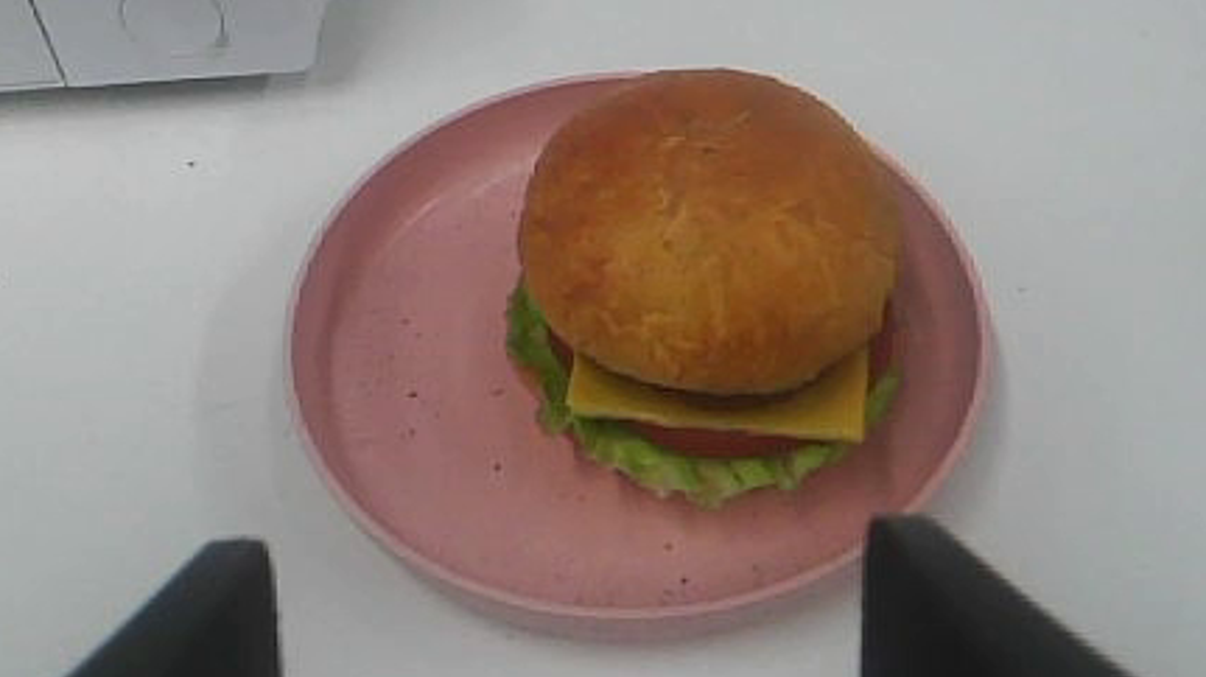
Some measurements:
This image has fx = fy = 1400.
<question>Give me the width of the burger at (709, 219), please. I need it in mm. Tell me briefly.</question>
<answer>roughly 96 mm</answer>
<question>Who's farther from the camera here, the burger at (709, 219) or the round button at (169, 15)? Tell me briefly.</question>
<answer>Probably the round button.</answer>
<question>How far apart, point to point, are the burger at (709, 219) and the plate at (412, 401) (mm)? Tell me briefly.</question>
<answer>Best guess: 131 mm.</answer>
<question>From where this photo was taken, how far away is the plate at (412, 401) (mm)? Tell me briefly.</question>
<answer>The camera is 426 mm from the plate at (412, 401).</answer>
